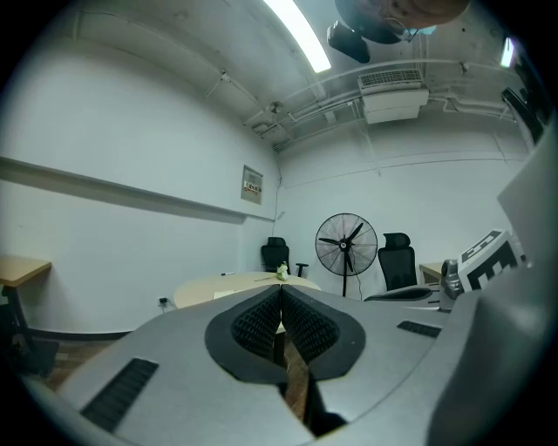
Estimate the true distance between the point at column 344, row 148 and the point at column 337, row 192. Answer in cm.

87.2 centimeters

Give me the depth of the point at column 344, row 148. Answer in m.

2.071 meters

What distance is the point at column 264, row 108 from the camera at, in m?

1.710 meters

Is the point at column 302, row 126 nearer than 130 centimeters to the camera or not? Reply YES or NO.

NO

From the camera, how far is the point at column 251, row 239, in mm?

2090 millimeters

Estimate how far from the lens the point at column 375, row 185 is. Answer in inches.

69.4 inches

